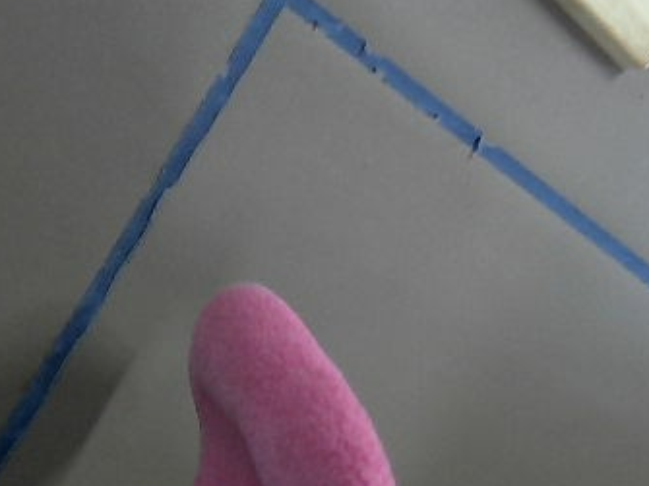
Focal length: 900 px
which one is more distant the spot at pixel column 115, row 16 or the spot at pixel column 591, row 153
spot at pixel column 591, row 153
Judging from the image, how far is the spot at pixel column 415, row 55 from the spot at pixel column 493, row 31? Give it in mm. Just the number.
45
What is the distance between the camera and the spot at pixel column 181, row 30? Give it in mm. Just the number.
395
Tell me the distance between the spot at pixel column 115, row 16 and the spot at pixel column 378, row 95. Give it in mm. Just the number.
127
